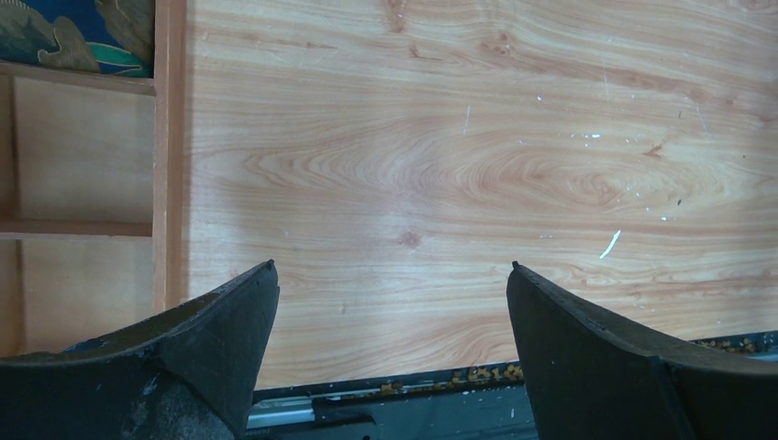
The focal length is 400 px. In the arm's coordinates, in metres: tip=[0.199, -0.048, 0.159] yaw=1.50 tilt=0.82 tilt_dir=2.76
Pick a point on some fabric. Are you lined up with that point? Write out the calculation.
Fabric: pixel (87, 36)
Going straight down, the gripper lands at: (328, 222)
Gap right in the image ≈ -0.118 m
Gap up in the image ≈ 0.095 m
Image right, in the arm's axes = (cos(yaw), sin(yaw)) = (cos(1.50), sin(1.50)) = (0.071, 0.997)
Image up, in the arm's axes = (-sin(yaw), cos(yaw)) = (-0.997, 0.071)
Move = gap right × image right + gap up × image up = -0.118 × (0.071, 0.997) + 0.095 × (-0.997, 0.071) = (-0.103, -0.111) m
New position = tip + move = (0.199, -0.048) + (-0.103, -0.111) = (0.096, -0.159) m
Length of the move = √((-0.103)² + (-0.111)²) = 0.151 m
Lined up (within 0.02 m)? 0.151 ≥ 0.02, so no
